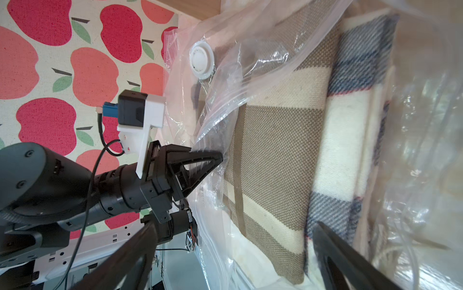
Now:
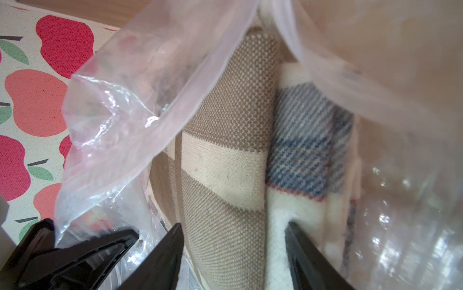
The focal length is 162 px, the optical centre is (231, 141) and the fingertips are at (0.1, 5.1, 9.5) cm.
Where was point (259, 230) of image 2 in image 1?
[318, 125]
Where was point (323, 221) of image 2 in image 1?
[369, 103]
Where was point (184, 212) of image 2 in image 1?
[244, 140]
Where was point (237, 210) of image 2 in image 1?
[305, 110]
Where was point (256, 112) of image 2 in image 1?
[328, 41]
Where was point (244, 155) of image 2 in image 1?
[317, 69]
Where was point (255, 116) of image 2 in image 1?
[328, 44]
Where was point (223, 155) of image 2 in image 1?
[297, 75]
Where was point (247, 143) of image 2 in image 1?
[320, 61]
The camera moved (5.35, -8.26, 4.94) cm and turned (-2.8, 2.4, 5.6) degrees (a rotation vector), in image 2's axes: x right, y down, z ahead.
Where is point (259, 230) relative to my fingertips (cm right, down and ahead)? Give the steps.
In image 1: (318, 125)
Lens distortion: small
Corrected for the turn = (318, 125) rotated by (2.8, -2.4, -5.6) degrees = (308, 109)
Disparity in y = 109 - 230 = -121 px
Pixels from centre = 109 - 141 = -32 px
Depth = (focal length × move down - pixels from centre × move ahead) / disparity = (162 × (-8.26) - (-32) × 4.94) / (-121) = (-1338.12 - (-158.08)) / (-121) = -1180.04 / (-121) = 9.8 cm
Right of the camera ≈ 1.7 cm
Down from the camera ≈ 5.0 cm
From the fingertips = (right, down, depth) - fingertips = (1.7, 5.0, 9.8) - (0.1, 5.1, 9.5) = (1.6, -0.1, 0.3) cm
If I closed now, would that point be between the fingertips? yes
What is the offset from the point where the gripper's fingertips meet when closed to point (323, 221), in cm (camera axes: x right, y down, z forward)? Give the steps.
In image 1: (369, 103)
Lens distortion: small, but non-square pixels can throw off triangulation
Estimated depth ≈ 7.7 cm
Right of the camera ≈ 4.4 cm
Down from the camera ≈ 3.5 cm
From the fingertips = (right, down, depth) - fingertips = (4.4, 3.5, 7.7) - (0.1, 5.1, 9.5) = (4.3, -1.6, -1.8) cm
If I closed now, would that point be between the fingertips? no
